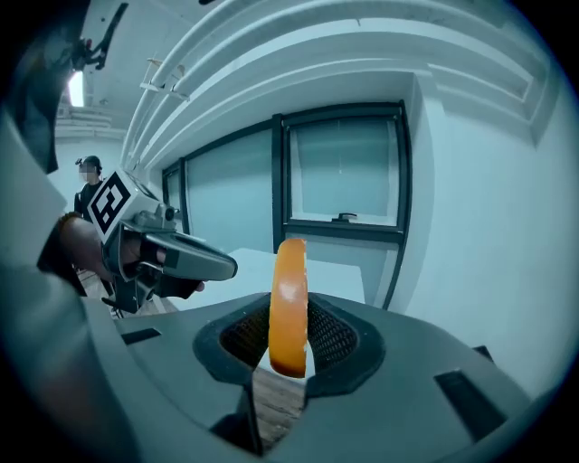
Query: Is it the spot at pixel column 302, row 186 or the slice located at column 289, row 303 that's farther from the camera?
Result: spot at pixel column 302, row 186
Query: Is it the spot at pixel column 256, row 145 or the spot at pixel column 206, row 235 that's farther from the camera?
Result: spot at pixel column 206, row 235
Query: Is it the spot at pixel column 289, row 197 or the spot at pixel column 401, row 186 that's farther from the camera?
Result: spot at pixel column 289, row 197
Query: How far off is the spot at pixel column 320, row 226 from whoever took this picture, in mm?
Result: 948
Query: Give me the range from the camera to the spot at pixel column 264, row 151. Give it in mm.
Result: 1057
